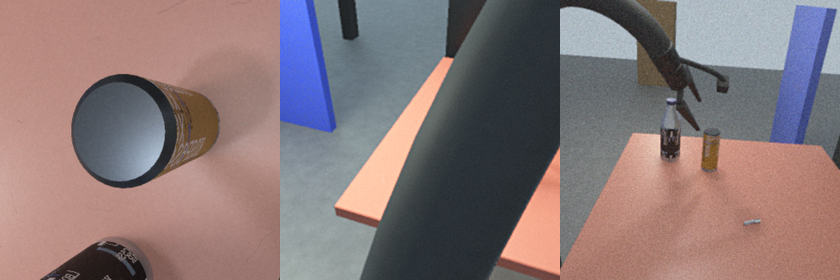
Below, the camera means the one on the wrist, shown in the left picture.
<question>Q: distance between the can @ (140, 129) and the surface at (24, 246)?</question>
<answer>0.250m</answer>
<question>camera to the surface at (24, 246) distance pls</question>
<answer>0.355m</answer>
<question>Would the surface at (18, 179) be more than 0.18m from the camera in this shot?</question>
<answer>Yep</answer>
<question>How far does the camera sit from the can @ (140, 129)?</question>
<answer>0.164m</answer>
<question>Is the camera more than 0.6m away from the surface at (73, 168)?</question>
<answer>Nope</answer>
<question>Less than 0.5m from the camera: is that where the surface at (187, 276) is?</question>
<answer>Yep</answer>
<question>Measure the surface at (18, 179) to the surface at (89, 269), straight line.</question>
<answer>0.144m</answer>
